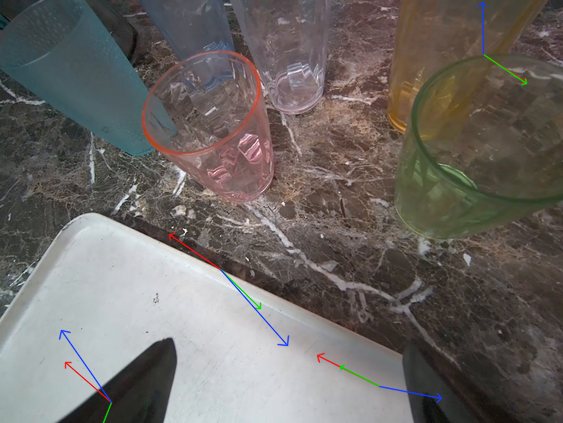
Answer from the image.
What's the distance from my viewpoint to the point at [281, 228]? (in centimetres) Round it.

21

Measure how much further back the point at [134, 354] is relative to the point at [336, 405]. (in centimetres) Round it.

4

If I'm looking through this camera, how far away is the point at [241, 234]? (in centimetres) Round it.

22

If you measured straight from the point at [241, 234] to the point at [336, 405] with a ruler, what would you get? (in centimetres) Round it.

14

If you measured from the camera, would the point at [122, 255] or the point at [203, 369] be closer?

point at [203, 369]

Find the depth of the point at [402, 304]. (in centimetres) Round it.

17

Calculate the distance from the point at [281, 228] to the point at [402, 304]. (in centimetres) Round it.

11

